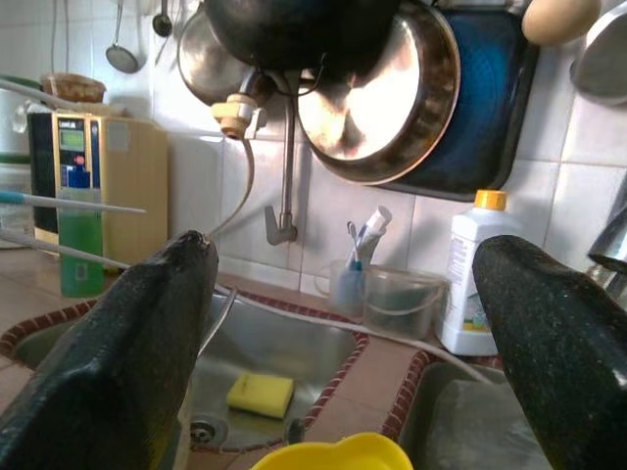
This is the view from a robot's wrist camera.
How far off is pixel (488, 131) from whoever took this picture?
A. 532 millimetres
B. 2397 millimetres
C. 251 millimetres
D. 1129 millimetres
A
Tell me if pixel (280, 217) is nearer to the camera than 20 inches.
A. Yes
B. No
B
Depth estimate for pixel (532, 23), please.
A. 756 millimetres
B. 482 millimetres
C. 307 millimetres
B
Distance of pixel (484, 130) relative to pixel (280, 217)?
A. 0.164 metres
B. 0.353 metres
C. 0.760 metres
B
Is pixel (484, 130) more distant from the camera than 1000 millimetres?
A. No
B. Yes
A
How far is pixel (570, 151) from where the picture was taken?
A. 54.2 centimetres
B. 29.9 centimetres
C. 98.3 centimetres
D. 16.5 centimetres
A
